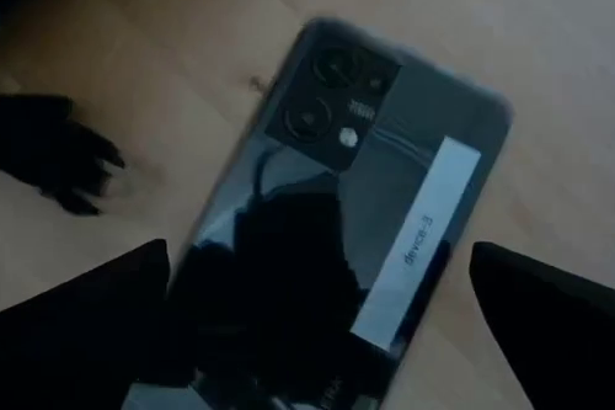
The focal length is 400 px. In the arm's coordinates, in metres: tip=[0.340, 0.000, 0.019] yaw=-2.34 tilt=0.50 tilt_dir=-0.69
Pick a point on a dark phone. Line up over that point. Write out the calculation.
Dark phone: at (357, 213)
Spot straight below the gripper: (313, 256)
Error right in the picture ≈ 0.015 m
Error up in the picture ≈ 0.015 m
Picture right, in the arm's axes = (cos(yaw), sin(yaw)) = (cos(-2.34), sin(-2.34)) = (-0.696, -0.718)
Picture up, in the arm's axes = (-sin(yaw), cos(yaw)) = (0.718, -0.696)
Move = error right * picture right + error up * picture up = 0.015 * (-0.696, -0.718) + 0.015 * (0.718, -0.696) = (0.000, -0.021) m
Goal = tip + move = (0.340, 0.000) + (0.000, -0.021) = (0.340, -0.021) m
Distance to move = sqrt(0.000^2 + (-0.021)^2) = 0.021 m
Lined up already (within 0.02 m)? 0.021 >= 0.02, so no
